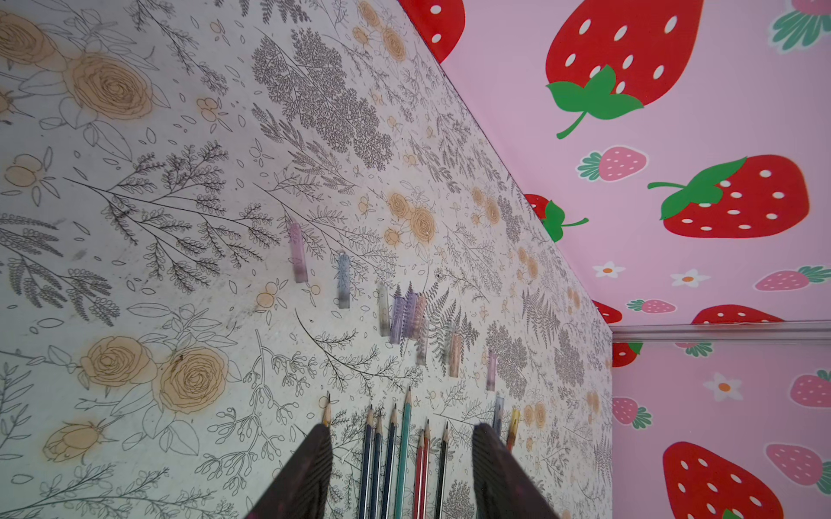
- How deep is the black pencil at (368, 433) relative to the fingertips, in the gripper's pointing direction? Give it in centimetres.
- Approx. 11 centimetres
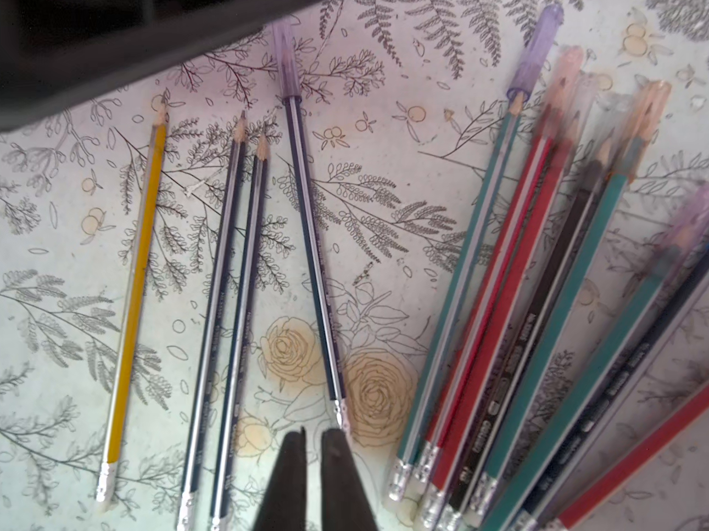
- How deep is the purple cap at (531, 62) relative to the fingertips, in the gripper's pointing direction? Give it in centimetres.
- Approx. 13 centimetres
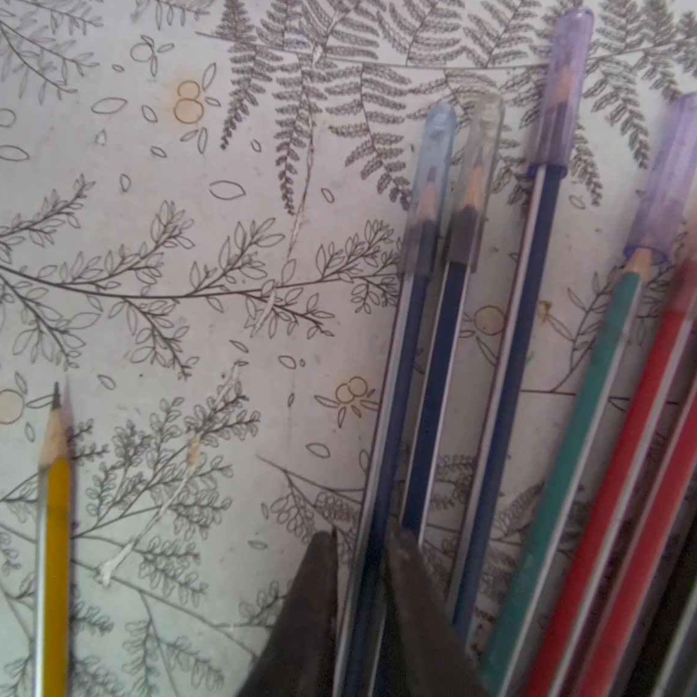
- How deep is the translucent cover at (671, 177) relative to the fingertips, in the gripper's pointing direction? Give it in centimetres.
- Approx. 6 centimetres
